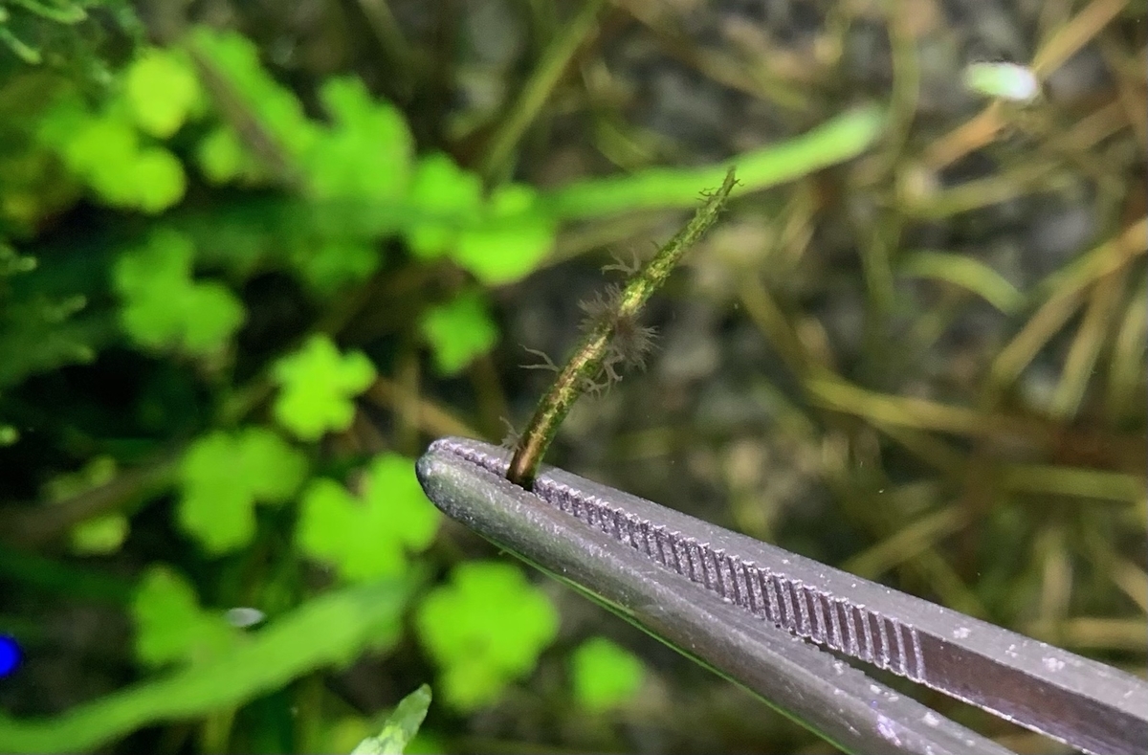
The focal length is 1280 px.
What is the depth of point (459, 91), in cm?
9.8
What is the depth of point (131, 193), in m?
0.084
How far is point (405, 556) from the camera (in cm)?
9.1
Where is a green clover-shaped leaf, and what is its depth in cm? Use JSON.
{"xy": [484, 630], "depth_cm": 9.1}
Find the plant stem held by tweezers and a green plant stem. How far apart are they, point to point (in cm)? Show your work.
Plant stem held by tweezers: pixel (607, 340), depth ≈ 5.9 cm
Green plant stem: pixel (751, 171), depth ≈ 9.1 cm
Gap across the image ≈ 1.7 cm
Depth gap = 9.1 − 5.9 = 3.2 cm
Straight-line distance = √(gap across the image² + depth gap²) = √(1.7² + 3.2²) = 3.6 cm
